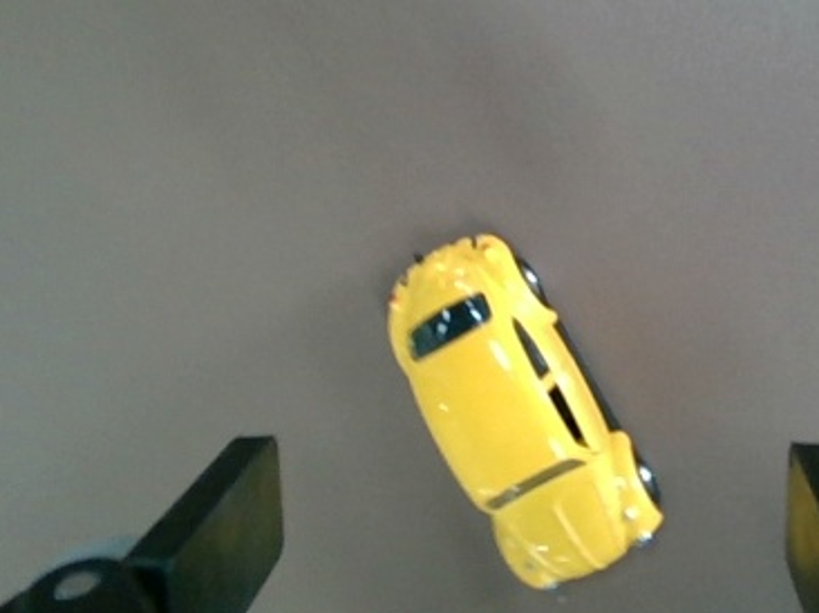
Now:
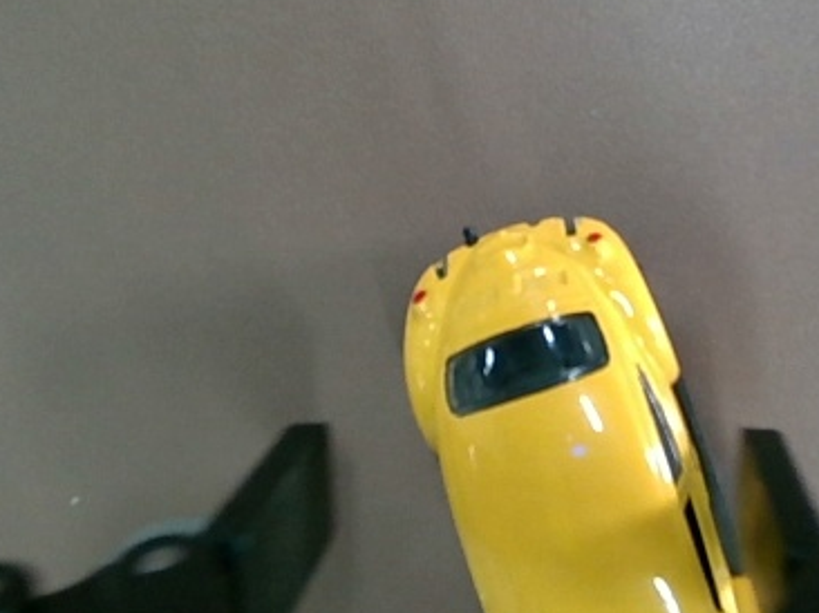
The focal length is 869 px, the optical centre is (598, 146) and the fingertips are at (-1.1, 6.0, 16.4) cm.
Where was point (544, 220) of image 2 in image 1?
[459, 240]
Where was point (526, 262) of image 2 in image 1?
[448, 268]
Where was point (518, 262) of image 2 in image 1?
[443, 269]
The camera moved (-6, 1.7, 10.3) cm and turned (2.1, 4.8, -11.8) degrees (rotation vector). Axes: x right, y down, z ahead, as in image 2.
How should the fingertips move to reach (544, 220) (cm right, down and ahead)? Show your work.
In image 1: (459, 240)
Lens distortion: small
With the camera's turn undone = (459, 240) rotated by (-2.1, -4.8, 11.8) degrees = (363, 235)
Disparity in x = 363 - 544 = -181 px
Pixels from centre = 363 - 598 = -235 px
Depth = (focal length * move right - pixels from centre * move ahead) / disparity = (869 * (-6) - (-235) * 10.3) / (-181) = (-5214 - (-2420.5)) / (-181) = -2793.5 / (-181) = 15.4 cm
Right of the camera = (x - centre x) * depth / focal length = (544 - 598) * 15.4 / 869 = -1.0 cm
Down from the camera = (y - centre y) * depth / focal length = (220 - 146) * 15.4 / 869 = 1.3 cm
From the fingertips = (right, down, depth) - fingertips = (-1.0, 1.3, 15.4) - (-1.1, 6.0, 16.4) = (0.1, -4.7, -1.0) cm
Would the fingertips close on that exact spot? no
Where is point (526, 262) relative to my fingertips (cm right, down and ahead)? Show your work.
In image 1: (448, 268)
Lens distortion: small
With the camera's turn undone = (448, 268) rotated by (-2.1, -4.8, 11.8) degrees = (345, 261)
Disparity in x = 345 - 526 = -181 px
Pixels from centre = 345 - 598 = -253 px
Depth = (focal length * move right - pixels from centre * move ahead) / disparity = (869 * (-6) - (-253) * 10.3) / (-181) = (-5214 - (-2605.9)) / (-181) = -2608.1 / (-181) = 14.4 cm
Right of the camera = (x - centre x) * depth / focal length = (526 - 598) * 14.4 / 869 = -1.2 cm
Down from the camera = (y - centre y) * depth / focal length = (262 - 146) * 14.4 / 869 = 1.9 cm
From the fingertips = (right, down, depth) - fingertips = (-1.2, 1.9, 14.4) - (-1.1, 6.0, 16.4) = (-0.1, -4.1, -2.0) cm
Would the fingertips close on that exact spot? no
